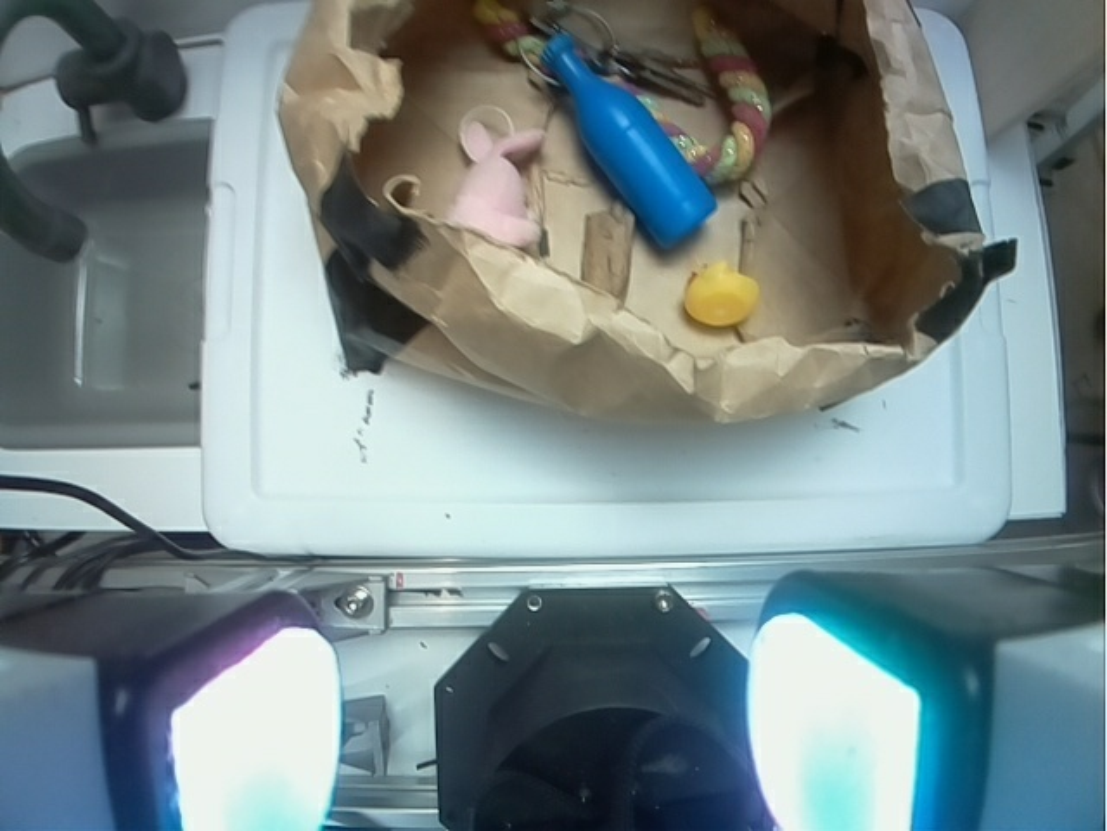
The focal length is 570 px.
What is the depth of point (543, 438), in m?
0.28
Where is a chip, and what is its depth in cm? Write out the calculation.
Position in the image: (609, 250)
Edge pixels: (583, 249), (629, 255)
Apparent size = sqrt((629 - 583)^2 + (255 - 249)^2) = 46 px
Physical size ≈ 2.3 cm
Distance from the camera = focal length * physical size / apparent size = 570 * 2.3 / 46 = 28.5 cm
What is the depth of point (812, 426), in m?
0.28
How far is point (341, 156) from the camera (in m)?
0.18
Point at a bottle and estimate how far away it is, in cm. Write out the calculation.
Position in the image: (628, 139)
Edge pixels: (550, 42), (693, 233)
Apparent size = sqrt((693 - 550)^2 + (233 - 42)^2) = 239 px
Physical size ≈ 11.1 cm
Distance from the camera = focal length * physical size / apparent size = 570 * 11.1 / 239 = 26.5 cm
